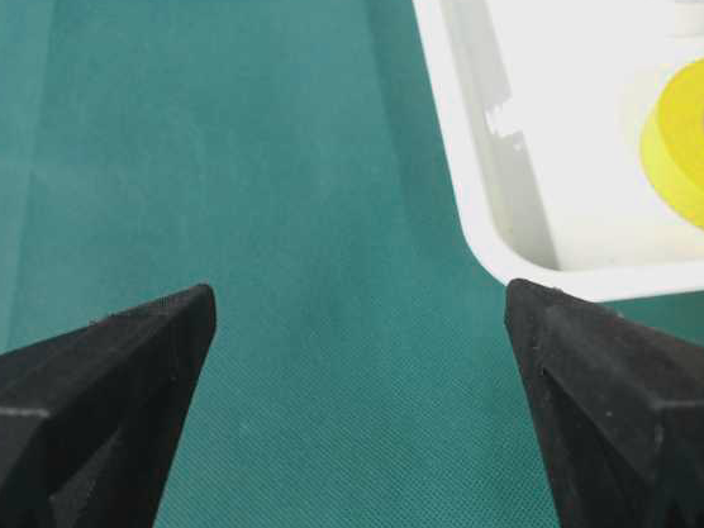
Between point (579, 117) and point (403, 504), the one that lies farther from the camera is point (579, 117).
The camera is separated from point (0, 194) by 31 cm.
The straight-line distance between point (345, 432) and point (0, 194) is 16 cm.
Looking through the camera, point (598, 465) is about 12 cm away.
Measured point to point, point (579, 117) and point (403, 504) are 17 cm apart.
